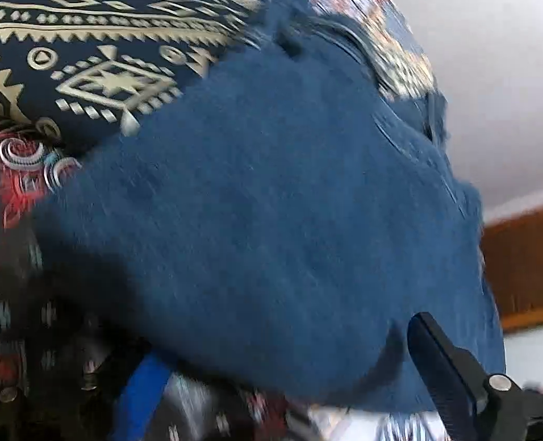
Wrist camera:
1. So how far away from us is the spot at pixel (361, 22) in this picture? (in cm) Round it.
40
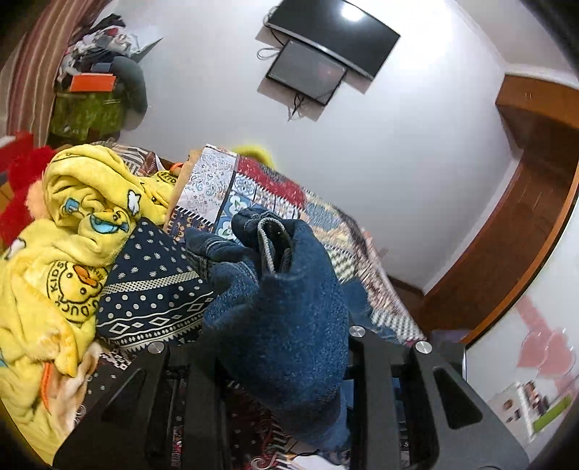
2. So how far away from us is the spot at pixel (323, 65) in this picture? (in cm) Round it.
99
